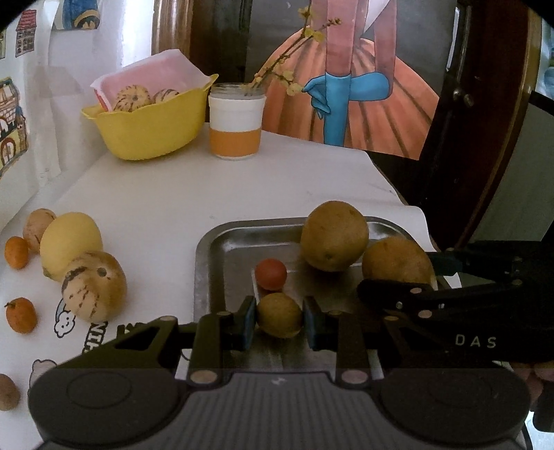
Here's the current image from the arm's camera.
- Give the depth of the point at x=383, y=59 relative to the camera.
- about 0.543 m
- I'm trying to figure out if the metal tray at x=222, y=249 or the orange-and-white cup at x=237, y=126 is closer to the camera. Which?
- the metal tray
- What's the z-distance of the small round brownish fruit at x=279, y=320 from the camera?
- about 0.140 m
- What's the difference between how far the small red-orange fruit at x=270, y=274 is and how far the striped melon-like fruit at x=93, y=285 is from the camera?
- about 0.055 m
- How far back from the lens is the big brown pear at x=334, y=240?
- about 0.182 m
